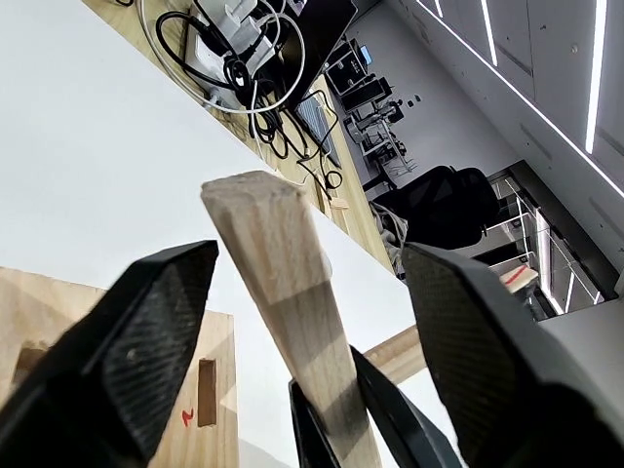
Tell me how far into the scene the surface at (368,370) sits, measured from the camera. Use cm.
It's roughly 10 cm from the lens.
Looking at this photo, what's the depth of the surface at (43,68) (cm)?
Looks like 21 cm.
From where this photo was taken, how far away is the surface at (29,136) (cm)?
The surface at (29,136) sits about 18 cm away.
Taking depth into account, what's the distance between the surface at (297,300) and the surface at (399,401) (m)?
The distance is about 0.05 m.
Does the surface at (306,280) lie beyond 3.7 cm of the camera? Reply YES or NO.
YES
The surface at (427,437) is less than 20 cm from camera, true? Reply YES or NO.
YES
